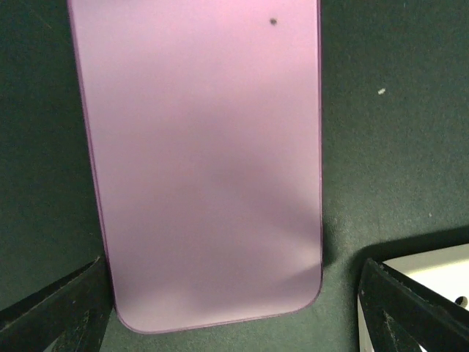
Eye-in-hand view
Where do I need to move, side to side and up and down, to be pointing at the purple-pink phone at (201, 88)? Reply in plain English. 11 millimetres to the left and 59 millimetres up, then it's aligned.
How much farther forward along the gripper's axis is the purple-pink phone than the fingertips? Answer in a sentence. That'd be 15 millimetres.
